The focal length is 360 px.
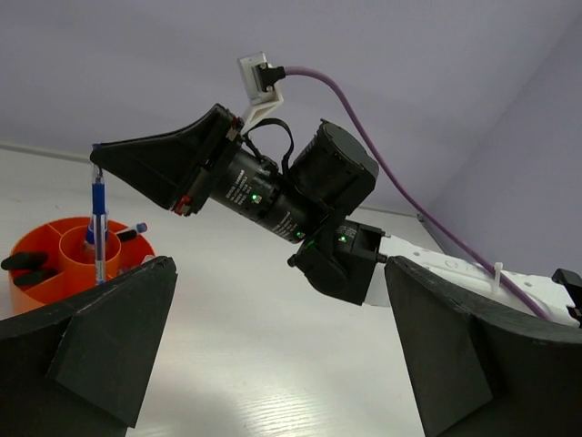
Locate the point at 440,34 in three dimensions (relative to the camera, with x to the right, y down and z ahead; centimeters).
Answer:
(31.6, -40.7, 75.7)

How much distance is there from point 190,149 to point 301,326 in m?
0.376

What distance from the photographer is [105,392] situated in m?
0.096

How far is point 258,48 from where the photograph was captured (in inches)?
26.58

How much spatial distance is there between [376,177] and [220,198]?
5.56 inches

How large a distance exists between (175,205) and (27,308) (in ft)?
0.628

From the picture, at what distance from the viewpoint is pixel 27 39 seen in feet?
1.848

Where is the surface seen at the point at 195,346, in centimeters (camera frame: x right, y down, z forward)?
(-13.3, 16.6, 47.8)

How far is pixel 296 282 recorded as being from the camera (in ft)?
2.149

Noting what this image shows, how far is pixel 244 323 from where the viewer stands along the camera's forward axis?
1.769 ft

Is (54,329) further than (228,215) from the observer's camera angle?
No

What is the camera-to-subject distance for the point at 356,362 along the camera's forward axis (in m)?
0.570

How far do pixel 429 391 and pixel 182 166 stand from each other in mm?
262

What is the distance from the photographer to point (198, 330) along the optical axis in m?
0.499

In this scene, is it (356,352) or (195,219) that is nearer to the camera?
(356,352)

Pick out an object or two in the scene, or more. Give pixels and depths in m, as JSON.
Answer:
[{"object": "blue pen", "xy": [96, 238], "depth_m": 0.324}]

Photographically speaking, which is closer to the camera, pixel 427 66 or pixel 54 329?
pixel 54 329

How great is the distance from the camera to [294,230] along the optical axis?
1.132 feet
